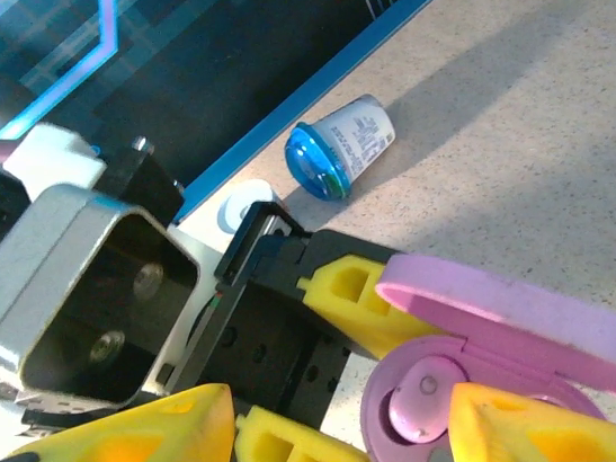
Would the earbud near (423, 392) be cut away before the middle if you cropped the photo bit by bit from its right side? Yes.
Which side of the lid near (313, 163) is the midpoint between the earbud near (423, 392) and the lid near (313, 163), left or right? Right.
If you slide a sheet of paper up over the printed photo from its bottom edge, which of the lid near (313, 163) or the earbud near (423, 392) gets hidden first? The earbud.
In a depth visualization where nearer surfaces are drawn brighter, which would appear brighter, the lid near (313, 163) or the earbud near (423, 392)? The earbud.
